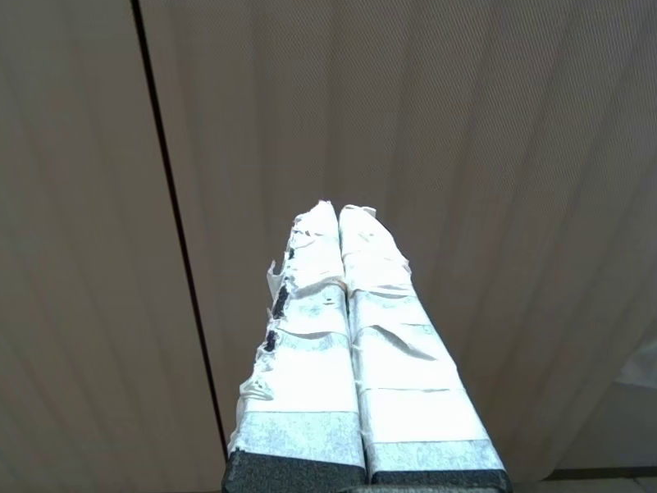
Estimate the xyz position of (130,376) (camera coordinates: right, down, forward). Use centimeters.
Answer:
(-19.0, 12.4, 49.7)

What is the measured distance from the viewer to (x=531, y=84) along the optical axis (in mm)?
331

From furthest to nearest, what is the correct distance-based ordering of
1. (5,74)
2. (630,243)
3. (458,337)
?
(458,337) > (630,243) > (5,74)

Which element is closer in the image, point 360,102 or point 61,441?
point 360,102

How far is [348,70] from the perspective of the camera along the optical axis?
1.036ft

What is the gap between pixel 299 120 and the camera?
1.095 ft

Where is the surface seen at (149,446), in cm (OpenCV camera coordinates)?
(-20.2, 22.6, 58.8)

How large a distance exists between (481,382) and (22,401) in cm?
46.1

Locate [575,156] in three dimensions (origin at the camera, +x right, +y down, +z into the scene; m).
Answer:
(0.163, -0.060, 0.368)

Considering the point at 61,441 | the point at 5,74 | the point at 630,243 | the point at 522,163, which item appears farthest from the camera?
the point at 61,441

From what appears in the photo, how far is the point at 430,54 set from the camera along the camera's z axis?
313mm

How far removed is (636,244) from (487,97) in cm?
19.2

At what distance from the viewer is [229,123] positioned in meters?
0.33

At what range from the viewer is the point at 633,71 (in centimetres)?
33.2

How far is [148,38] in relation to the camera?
0.960 feet

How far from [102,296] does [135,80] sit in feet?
0.63

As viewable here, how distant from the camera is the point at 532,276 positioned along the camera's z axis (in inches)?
17.43

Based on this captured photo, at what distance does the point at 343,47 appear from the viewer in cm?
30.7

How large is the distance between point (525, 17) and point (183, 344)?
358mm

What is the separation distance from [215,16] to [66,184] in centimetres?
15.5

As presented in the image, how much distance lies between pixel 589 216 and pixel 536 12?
0.17 m

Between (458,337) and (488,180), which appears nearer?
(488,180)

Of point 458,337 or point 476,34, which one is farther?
point 458,337
